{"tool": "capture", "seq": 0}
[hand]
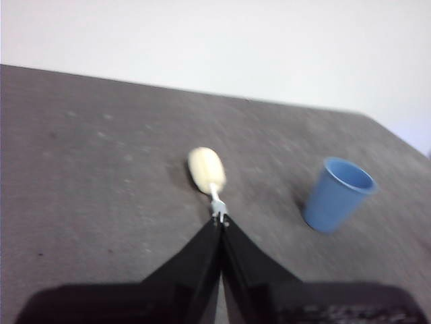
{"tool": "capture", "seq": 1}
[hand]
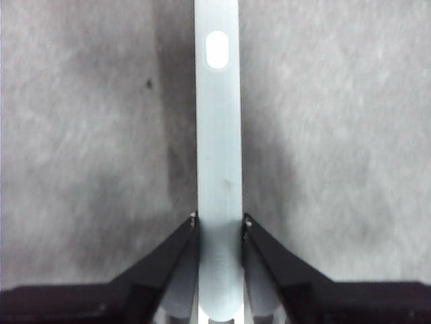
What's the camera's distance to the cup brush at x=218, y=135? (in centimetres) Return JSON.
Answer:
{"result_cm": 11.7}
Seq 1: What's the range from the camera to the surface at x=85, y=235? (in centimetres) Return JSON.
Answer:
{"result_cm": 13.1}
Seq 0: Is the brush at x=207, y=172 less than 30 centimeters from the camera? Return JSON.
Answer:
{"result": false}
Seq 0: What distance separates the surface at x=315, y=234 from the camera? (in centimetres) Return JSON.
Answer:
{"result_cm": 50.4}
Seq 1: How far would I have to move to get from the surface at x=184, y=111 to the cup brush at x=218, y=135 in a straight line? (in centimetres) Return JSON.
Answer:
{"result_cm": 3.2}
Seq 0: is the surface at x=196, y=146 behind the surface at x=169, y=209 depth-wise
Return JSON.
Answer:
{"result": true}
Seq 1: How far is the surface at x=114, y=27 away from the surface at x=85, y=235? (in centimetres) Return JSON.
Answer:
{"result_cm": 9.5}
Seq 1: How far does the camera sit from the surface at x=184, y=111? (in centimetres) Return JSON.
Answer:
{"result_cm": 14.2}
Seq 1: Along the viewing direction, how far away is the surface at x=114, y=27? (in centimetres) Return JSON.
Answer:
{"result_cm": 14.3}
